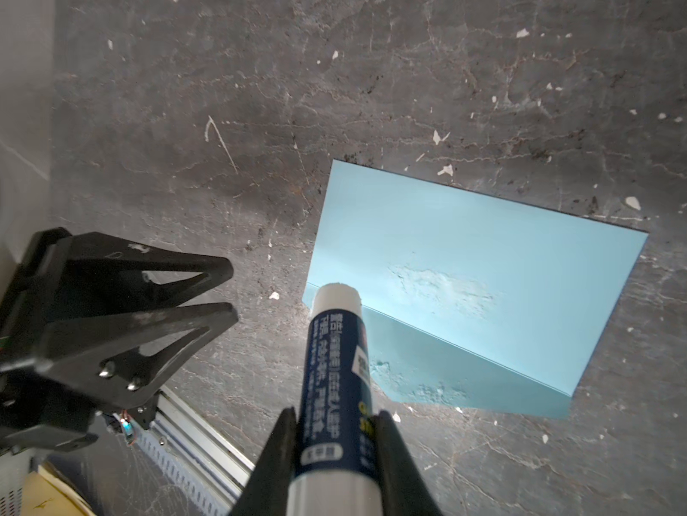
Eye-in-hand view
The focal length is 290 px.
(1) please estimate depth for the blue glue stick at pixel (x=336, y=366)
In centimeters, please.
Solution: 9.8 cm
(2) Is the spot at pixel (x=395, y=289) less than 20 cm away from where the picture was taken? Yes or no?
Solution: No
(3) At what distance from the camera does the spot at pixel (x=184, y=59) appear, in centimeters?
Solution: 31.8 cm
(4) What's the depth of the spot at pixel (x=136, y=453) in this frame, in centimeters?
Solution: 44.4 cm
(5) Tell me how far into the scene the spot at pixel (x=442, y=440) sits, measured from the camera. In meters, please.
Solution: 0.246 m
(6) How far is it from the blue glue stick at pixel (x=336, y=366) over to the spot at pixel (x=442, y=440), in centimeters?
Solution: 20.4 cm
